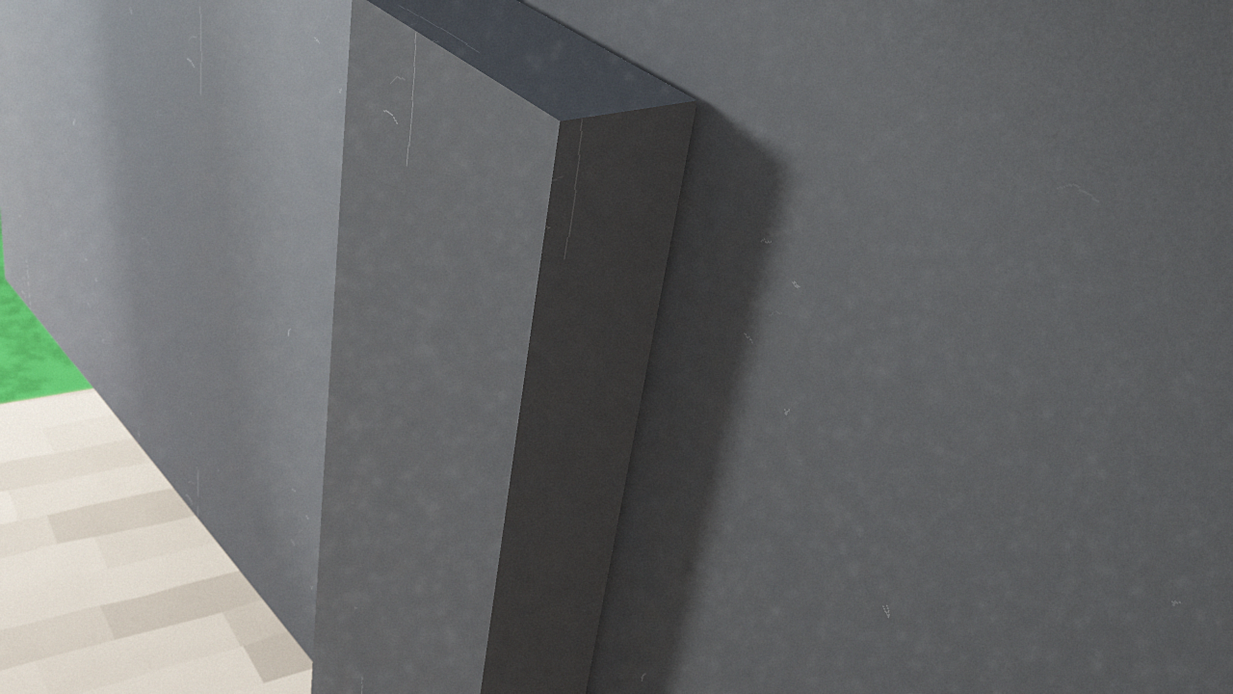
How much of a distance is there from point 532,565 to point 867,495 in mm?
62

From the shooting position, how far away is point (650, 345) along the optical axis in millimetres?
228

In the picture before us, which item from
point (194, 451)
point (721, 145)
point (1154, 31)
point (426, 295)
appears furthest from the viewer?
point (194, 451)

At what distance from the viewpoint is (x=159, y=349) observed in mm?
401

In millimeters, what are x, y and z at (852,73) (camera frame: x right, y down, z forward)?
(31, -35, 186)

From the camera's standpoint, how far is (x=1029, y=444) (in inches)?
6.96

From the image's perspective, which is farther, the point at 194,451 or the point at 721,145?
the point at 194,451

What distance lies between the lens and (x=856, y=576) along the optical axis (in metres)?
0.205

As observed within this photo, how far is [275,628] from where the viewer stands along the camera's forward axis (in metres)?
0.502

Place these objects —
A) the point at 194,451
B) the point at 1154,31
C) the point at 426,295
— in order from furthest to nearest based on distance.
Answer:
the point at 194,451, the point at 426,295, the point at 1154,31

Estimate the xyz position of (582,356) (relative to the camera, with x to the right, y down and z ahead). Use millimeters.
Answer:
(-5, 1, 218)

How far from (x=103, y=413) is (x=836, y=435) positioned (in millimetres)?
463

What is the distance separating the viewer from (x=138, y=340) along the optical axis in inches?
16.25

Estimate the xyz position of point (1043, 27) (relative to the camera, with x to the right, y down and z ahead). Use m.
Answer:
(0.048, -0.036, 0.163)

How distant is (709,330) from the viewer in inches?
8.60

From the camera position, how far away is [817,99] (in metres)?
0.191

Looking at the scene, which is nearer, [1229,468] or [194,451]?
[1229,468]

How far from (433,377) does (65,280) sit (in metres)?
0.263

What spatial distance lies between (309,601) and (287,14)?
0.475 ft

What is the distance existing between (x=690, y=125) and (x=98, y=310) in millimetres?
281

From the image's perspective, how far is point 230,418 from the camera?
14.64 inches

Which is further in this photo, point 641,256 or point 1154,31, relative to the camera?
point 641,256

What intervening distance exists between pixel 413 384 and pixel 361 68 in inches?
2.04
